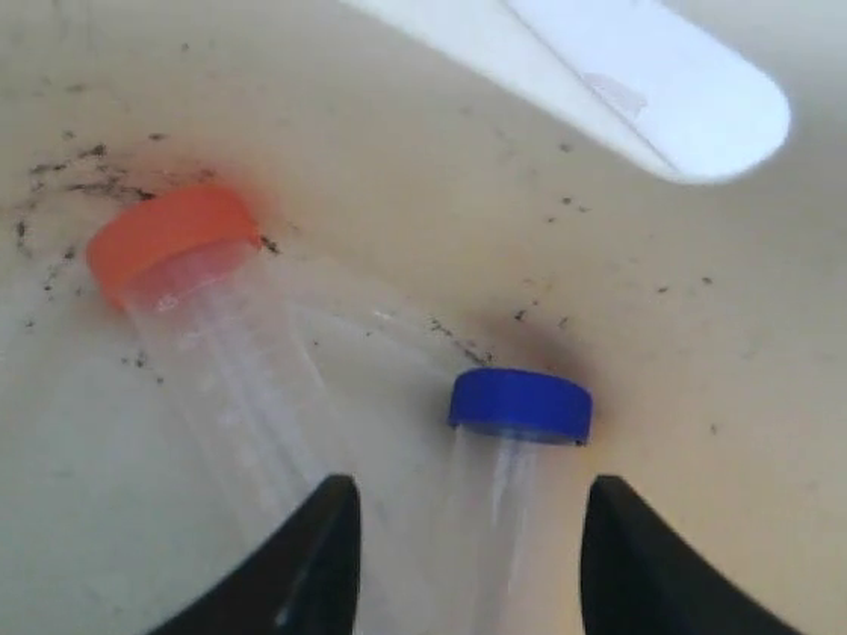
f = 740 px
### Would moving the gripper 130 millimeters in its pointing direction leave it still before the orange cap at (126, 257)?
Nope

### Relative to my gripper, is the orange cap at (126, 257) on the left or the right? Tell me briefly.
In this image, the orange cap at (126, 257) sits on the gripper's left.

